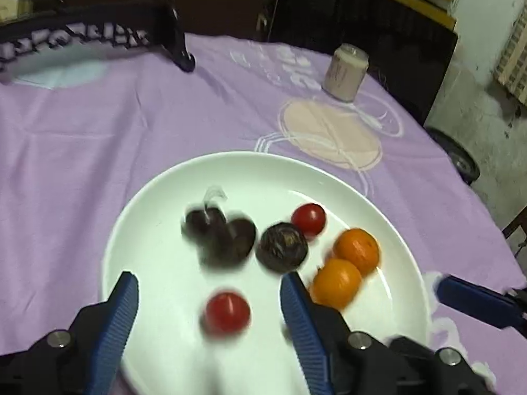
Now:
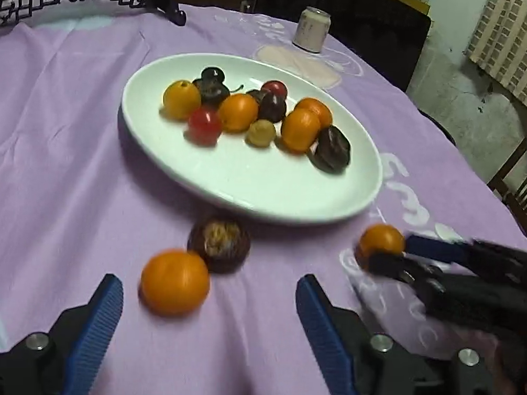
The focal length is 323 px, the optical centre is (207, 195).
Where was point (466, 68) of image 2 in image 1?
[493, 89]
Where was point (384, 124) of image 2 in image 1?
[429, 218]
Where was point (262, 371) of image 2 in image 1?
out of view
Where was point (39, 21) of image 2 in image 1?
[16, 73]
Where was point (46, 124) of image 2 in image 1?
[14, 287]
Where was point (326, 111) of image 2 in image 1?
[373, 247]
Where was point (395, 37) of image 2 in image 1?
[420, 54]
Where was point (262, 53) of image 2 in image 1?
[288, 114]
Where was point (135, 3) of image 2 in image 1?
[133, 42]
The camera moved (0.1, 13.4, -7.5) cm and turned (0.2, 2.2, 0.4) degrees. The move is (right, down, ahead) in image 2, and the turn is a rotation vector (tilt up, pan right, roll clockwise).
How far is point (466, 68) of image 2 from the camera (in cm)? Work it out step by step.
In image 1: (493, 89)
Lens distortion: too large to triangulate
Estimated depth ≈ 114.5 cm
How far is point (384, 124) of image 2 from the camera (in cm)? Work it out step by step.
In image 1: (429, 218)
Lens distortion: too large to triangulate
Estimated depth ≈ 42.2 cm
